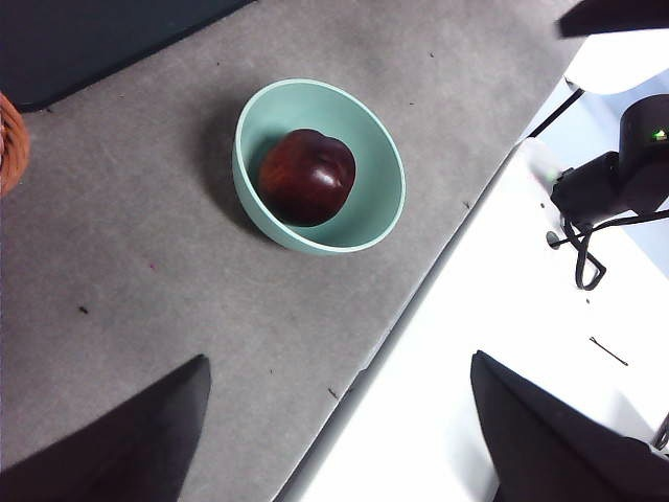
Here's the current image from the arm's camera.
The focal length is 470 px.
Distance the end effector must still advance to come level with the bowl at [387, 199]? Answer in a sentence.
=> Along the tool axis, the bowl sits beyond the tool tip by 22.2 cm.
do i go right to grab the bowl?
=> yes
